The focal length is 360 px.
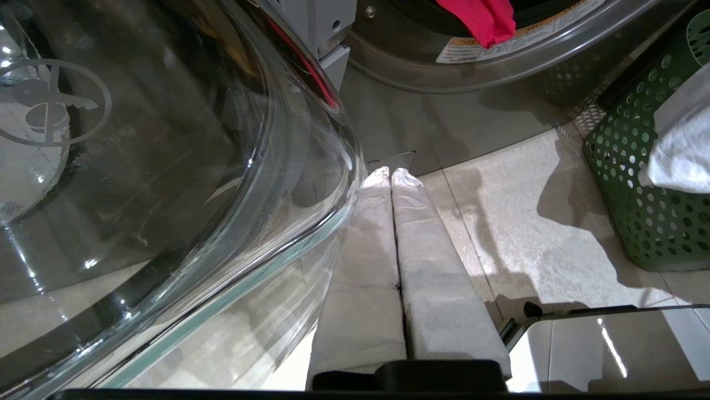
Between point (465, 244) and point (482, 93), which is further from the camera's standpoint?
point (465, 244)

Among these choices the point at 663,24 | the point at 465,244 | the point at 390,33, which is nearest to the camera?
the point at 390,33

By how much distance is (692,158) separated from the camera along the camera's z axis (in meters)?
0.460

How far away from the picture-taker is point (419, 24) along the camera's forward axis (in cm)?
42.0

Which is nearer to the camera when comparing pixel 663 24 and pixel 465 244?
pixel 663 24

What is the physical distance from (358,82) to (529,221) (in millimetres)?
523

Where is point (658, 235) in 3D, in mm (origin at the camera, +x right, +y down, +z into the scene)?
(549, 55, 641)

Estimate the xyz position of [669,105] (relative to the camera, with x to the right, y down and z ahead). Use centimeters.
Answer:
(47.6, -15.0, 53.8)

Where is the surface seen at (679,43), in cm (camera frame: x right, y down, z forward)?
(49.7, -24.7, 54.4)

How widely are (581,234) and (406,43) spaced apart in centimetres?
57.5

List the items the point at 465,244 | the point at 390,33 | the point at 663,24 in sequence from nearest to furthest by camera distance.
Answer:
the point at 390,33
the point at 663,24
the point at 465,244

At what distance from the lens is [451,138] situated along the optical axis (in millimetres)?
648

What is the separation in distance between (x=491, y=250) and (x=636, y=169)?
30.1 centimetres

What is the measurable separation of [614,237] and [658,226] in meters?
0.114

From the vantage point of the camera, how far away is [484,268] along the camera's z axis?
0.732 m

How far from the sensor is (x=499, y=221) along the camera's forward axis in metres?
0.763

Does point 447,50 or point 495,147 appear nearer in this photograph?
point 447,50

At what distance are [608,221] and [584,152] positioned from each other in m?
0.161

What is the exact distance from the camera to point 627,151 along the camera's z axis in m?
0.682

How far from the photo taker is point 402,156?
66.1cm

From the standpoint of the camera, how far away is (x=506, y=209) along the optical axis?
770mm

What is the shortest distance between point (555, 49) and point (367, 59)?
0.296 m

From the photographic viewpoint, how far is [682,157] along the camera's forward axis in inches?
18.43
